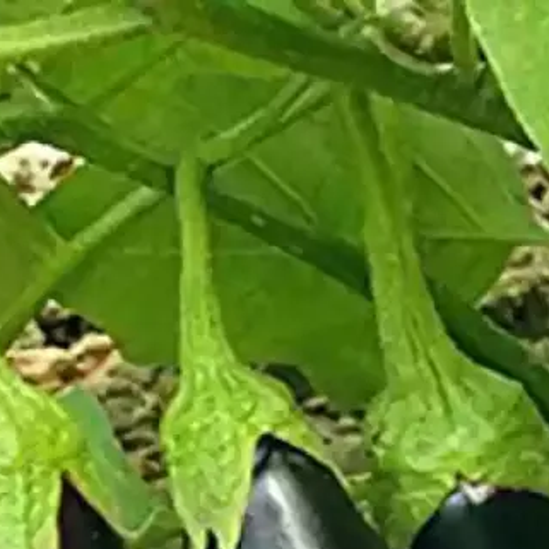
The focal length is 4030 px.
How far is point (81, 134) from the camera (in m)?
1.148
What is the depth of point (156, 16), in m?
1.075
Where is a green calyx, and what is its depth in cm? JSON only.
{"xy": [428, 368], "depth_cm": 115.0}
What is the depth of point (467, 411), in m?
1.146
